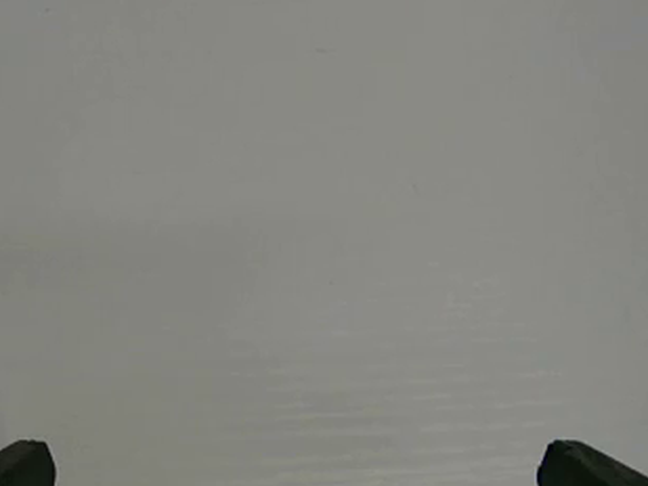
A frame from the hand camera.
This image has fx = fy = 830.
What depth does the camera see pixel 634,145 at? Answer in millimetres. 276 mm
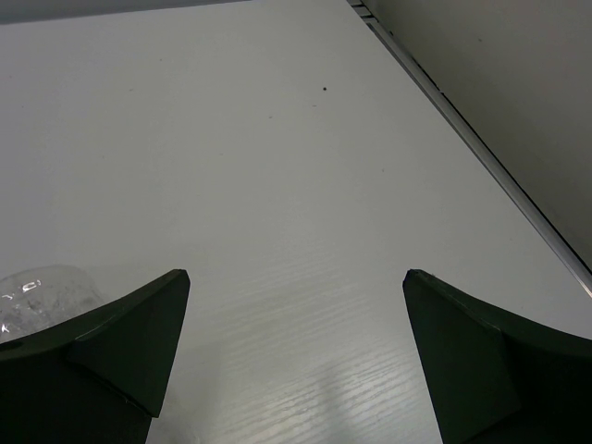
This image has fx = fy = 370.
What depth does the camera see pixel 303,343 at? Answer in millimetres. 234 mm
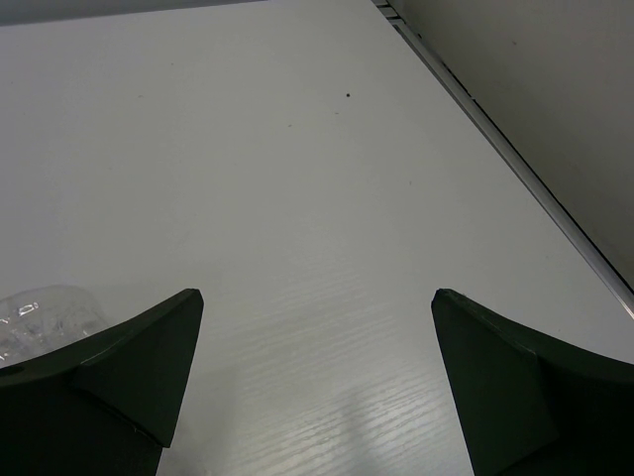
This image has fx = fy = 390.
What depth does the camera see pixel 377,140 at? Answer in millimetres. 346 mm
